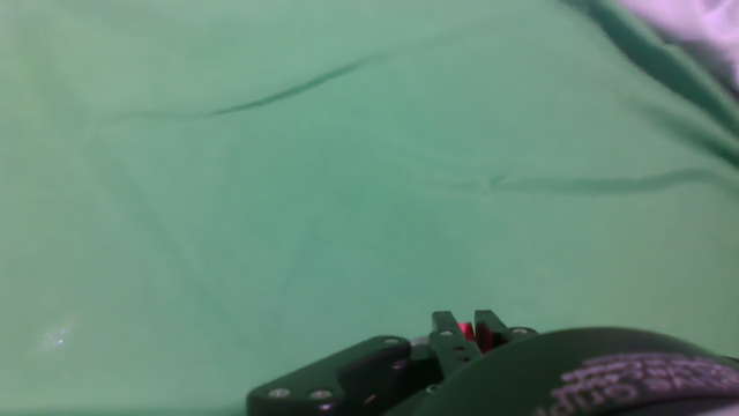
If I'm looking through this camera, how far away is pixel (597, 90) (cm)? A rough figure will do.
It's roughly 41 cm from the lens.
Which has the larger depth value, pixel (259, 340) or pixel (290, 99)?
That's pixel (290, 99).
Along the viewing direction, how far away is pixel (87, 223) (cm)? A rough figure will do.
The depth is 21 cm.
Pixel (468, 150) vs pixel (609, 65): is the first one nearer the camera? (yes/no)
yes
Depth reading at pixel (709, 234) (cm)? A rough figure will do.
Somewhere near 43 cm.
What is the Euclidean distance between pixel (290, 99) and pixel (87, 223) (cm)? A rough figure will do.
approx 11 cm
